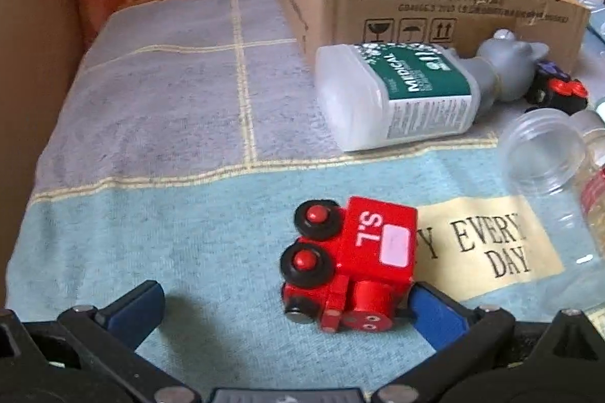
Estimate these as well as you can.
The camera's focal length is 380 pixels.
Compared with the cardboard box located at 405,7, the red toy train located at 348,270 is, in distance from the camera, closer.
Sliding the cardboard box located at 405,7 over to the white medical bottle would move it in the image in this vertical direction: down.
In camera directions, the white medical bottle located at 380,95 must be moved to the red toy train located at 348,270 by 2.6 cm to the left, 7.5 cm down and 5.6 cm back.
